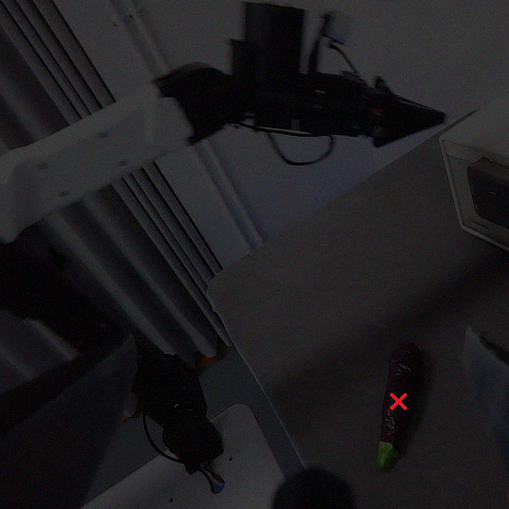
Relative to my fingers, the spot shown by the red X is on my right.
